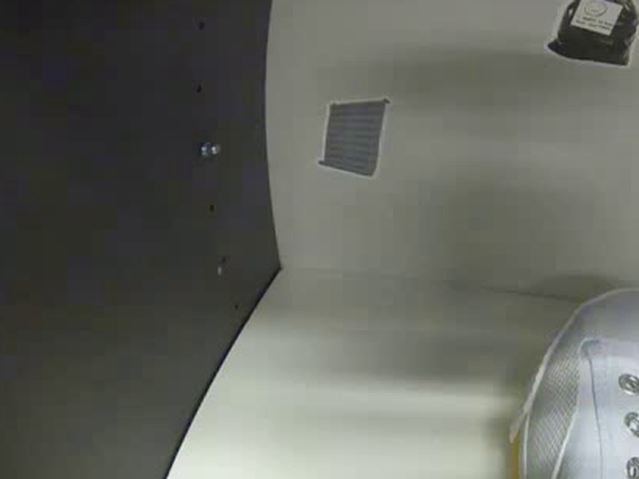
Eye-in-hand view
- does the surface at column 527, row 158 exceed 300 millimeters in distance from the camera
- No
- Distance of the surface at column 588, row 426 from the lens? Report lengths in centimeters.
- Approx. 13.1 centimeters
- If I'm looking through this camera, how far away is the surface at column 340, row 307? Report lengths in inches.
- Approx. 10.5 inches
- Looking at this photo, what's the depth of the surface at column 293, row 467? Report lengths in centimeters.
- Approx. 18.9 centimeters
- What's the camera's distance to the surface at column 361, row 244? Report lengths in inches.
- Approx. 10.7 inches
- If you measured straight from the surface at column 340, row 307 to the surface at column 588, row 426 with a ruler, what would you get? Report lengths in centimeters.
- Approx. 15.6 centimeters
